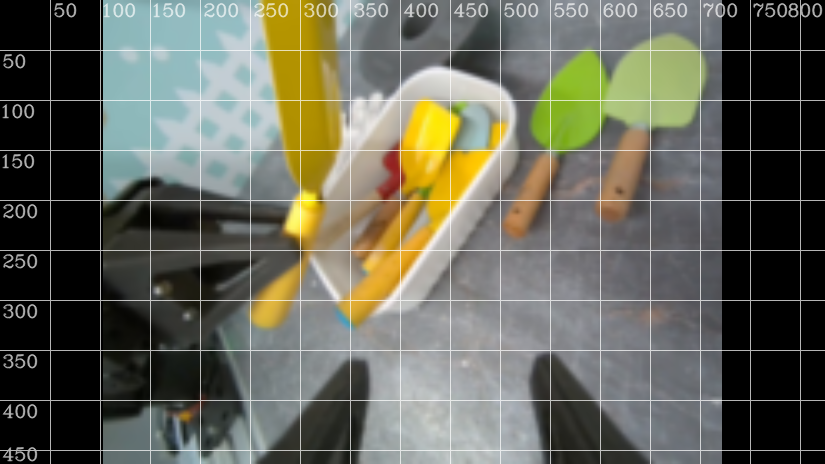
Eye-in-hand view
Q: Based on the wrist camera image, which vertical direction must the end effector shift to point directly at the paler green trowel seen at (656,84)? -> Should be up.
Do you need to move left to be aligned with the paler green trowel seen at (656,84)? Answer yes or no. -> No.
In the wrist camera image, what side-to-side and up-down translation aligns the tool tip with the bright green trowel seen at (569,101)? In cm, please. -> Slide 12.2 cm right and 5.0 cm up.
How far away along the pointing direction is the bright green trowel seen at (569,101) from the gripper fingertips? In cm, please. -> Looks like 25.9 cm.
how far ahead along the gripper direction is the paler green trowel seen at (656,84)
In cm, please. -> 23.1 cm or so.
